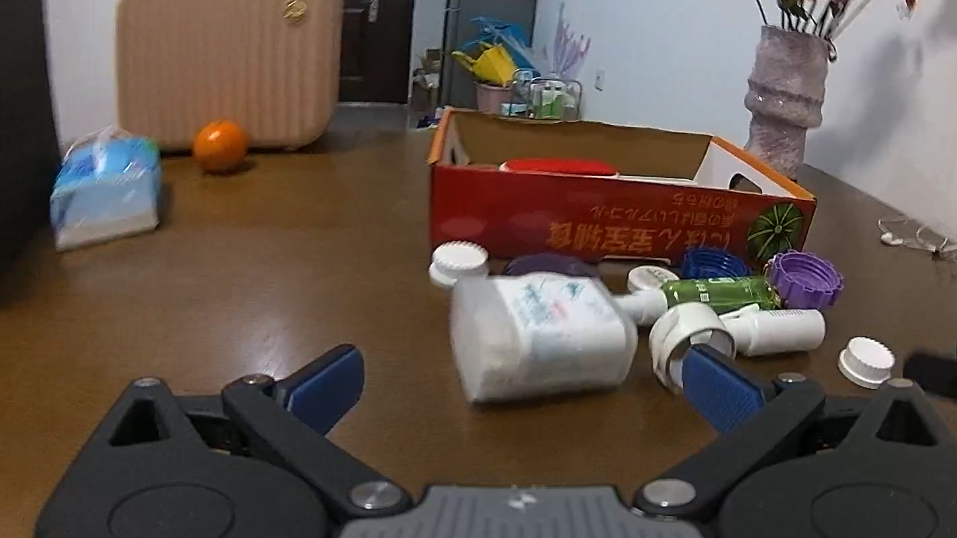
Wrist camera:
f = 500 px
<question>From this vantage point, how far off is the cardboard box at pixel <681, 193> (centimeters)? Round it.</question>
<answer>38 cm.</answer>
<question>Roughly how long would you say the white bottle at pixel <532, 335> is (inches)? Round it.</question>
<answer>4 in.</answer>
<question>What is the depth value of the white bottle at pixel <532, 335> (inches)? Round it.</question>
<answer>9 in.</answer>
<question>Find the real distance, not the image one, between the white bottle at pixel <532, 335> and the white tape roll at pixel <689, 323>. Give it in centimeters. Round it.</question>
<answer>9 cm.</answer>
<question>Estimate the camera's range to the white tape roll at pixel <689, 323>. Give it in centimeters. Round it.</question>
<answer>25 cm.</answer>
